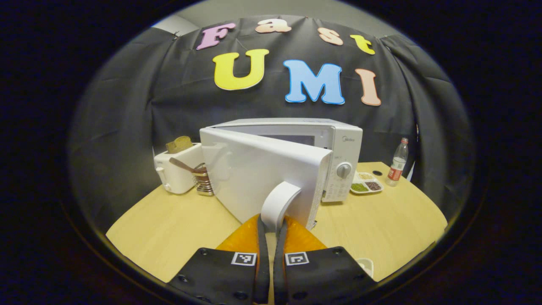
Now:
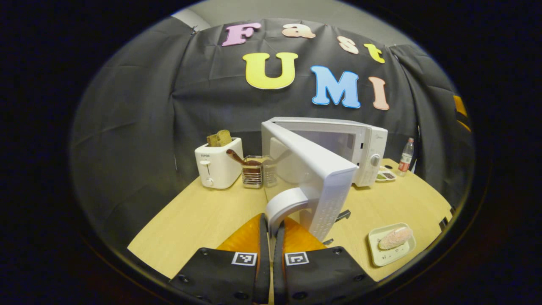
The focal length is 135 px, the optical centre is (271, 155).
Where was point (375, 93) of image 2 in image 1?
[364, 87]
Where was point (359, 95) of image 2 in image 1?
[342, 90]
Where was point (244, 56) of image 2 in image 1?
[214, 58]
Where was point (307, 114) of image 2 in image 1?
[280, 114]
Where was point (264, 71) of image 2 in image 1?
[232, 71]
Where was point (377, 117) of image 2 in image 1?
[367, 114]
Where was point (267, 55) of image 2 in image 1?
[237, 54]
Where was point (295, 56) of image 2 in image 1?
[266, 51]
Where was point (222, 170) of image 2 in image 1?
[177, 176]
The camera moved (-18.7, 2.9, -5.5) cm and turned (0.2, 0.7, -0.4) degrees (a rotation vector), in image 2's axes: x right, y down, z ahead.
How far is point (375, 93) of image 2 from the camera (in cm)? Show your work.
Same point in image 1: (364, 87)
Lens distortion: too large to triangulate
Estimated depth: about 70.5 cm
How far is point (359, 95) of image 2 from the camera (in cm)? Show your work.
Same point in image 1: (342, 90)
Lens distortion: too large to triangulate
Estimated depth: about 73.3 cm
